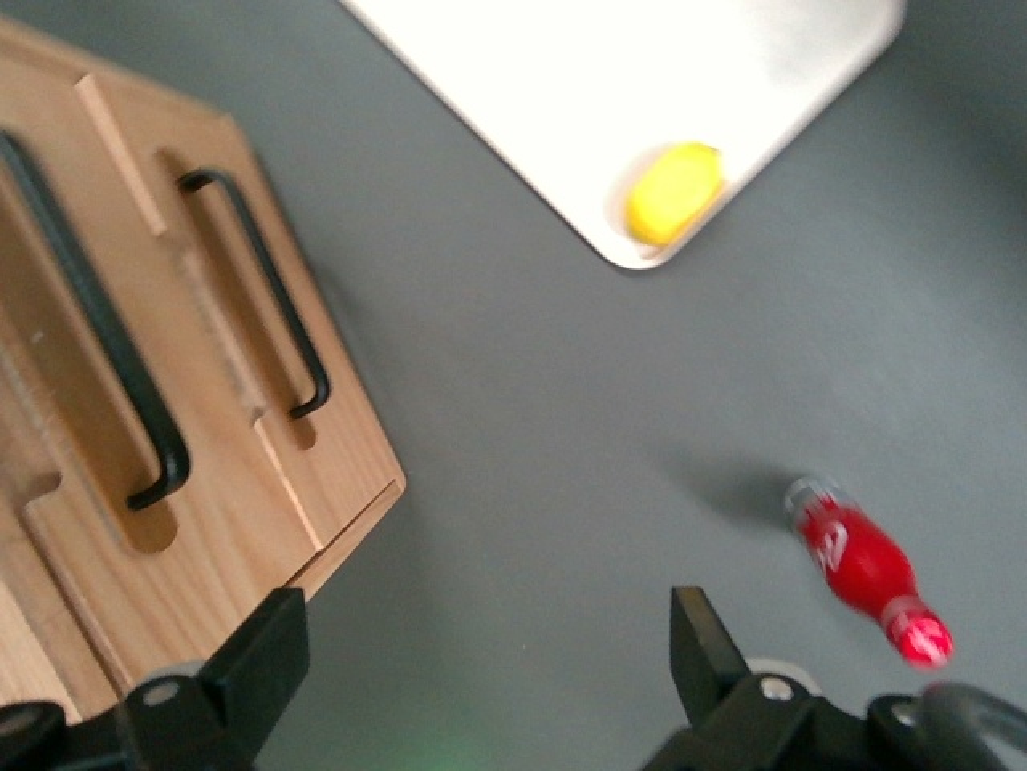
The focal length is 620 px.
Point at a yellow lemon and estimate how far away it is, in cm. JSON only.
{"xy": [679, 185], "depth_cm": 43.3}
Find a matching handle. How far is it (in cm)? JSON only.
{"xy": [130, 368], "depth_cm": 26.6}
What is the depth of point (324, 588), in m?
0.589
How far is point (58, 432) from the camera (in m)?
0.250
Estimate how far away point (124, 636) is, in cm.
24.6
